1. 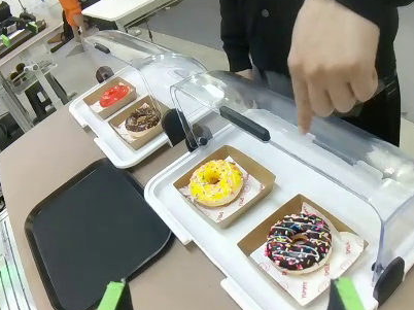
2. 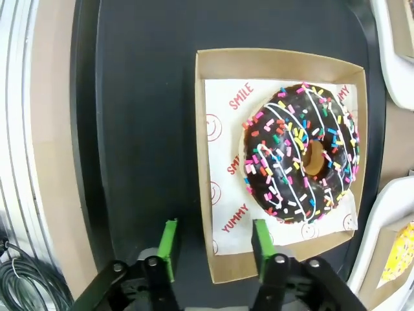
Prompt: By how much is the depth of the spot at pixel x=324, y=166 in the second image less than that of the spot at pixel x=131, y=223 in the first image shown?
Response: 51.2 centimeters

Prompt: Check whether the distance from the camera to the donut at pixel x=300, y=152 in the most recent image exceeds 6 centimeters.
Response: yes

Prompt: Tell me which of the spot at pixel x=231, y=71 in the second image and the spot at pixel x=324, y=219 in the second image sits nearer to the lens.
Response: the spot at pixel x=231, y=71 in the second image

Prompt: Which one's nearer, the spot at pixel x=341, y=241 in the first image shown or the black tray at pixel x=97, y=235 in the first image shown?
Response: the spot at pixel x=341, y=241 in the first image shown

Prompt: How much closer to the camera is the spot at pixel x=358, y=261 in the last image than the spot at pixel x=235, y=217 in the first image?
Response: 35.7 centimeters

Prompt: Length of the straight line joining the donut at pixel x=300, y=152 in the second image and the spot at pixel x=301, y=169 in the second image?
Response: 1.0 centimeters

